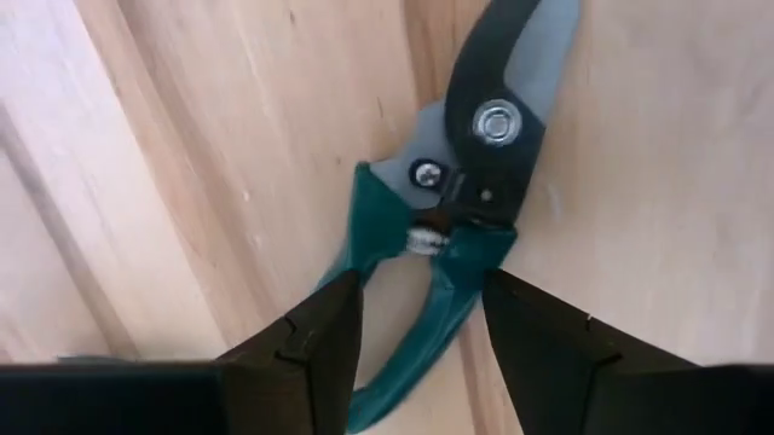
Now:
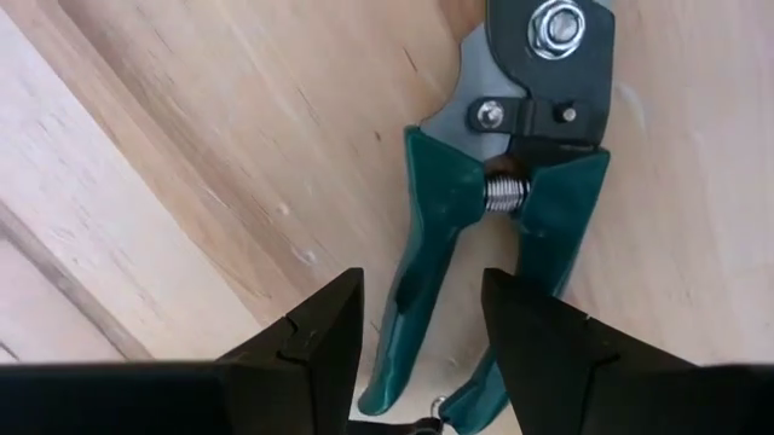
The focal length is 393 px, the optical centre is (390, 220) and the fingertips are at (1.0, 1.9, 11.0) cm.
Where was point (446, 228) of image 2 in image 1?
[368, 254]
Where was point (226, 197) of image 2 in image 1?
[200, 171]
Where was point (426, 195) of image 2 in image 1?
[359, 222]
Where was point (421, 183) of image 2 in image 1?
[357, 212]
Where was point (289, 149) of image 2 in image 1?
[263, 147]
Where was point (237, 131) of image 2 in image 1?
[224, 119]
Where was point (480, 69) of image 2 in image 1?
[430, 136]
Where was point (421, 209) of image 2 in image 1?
[351, 232]
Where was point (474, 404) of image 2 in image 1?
[360, 408]
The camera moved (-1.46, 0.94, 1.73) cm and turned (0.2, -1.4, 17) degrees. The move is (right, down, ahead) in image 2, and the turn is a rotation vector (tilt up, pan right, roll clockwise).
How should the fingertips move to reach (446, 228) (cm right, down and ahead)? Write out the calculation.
In image 1: (368, 254)
Lens distortion: small
Corrected for the turn = (368, 254) rotated by (-0.2, 1.4, -17) degrees = (389, 259)
Shift in x = 389 - 446 = -57 px
Pixels from centre = 389 - 390 = -1 px
Depth = (focal length · move right - pixels from centre · move ahead) / shift = (393 · (-1.46) - (-1) · 1.73) / (-57) = (-573.78 - (-1.73)) / (-57) = -572.05 / (-57) = 10.0 cm
Right of the camera = (x - centre x) · depth / focal length = (446 - 390) · 10.0 / 393 = 1.4 cm
Down from the camera = (y - centre y) · depth / focal length = (228 - 220) · 10.0 / 393 = 0.2 cm
From the fingertips = (right, down, depth) - fingertips = (1.4, 0.2, 10.0) - (1.0, 1.9, 11.0) = (0.4, -1.7, -1.0) cm
Between the fingers? no
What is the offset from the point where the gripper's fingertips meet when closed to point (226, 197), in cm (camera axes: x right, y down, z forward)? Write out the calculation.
In image 1: (200, 171)
Lens distortion: small
Corrected for the turn = (200, 171) rotated by (-0.2, 1.4, -17) degrees = (206, 229)
Shift in y = 229 - 197 = 32 px
Pixels from centre = 229 - 220 = 9 px
Depth = (focal length · move down - pixels from centre · move ahead) / shift = (393 · 0.94 - 9 · 1.73) / 32 = (369.42 - 15.57) / 32 = 353.85 / 32 = 11.1 cm
Right of the camera = (x - centre x) · depth / focal length = (226 - 390) · 11.1 / 393 = -4.6 cm
Down from the camera = (y - centre y) · depth / focal length = (197 - 220) · 11.1 / 393 = -0.6 cm
From the fingertips = (right, down, depth) - fingertips = (-4.6, -0.6, 11.1) - (1.0, 1.9, 11.0) = (-5.6, -2.5, 0.1) cm
Between the fingers? no
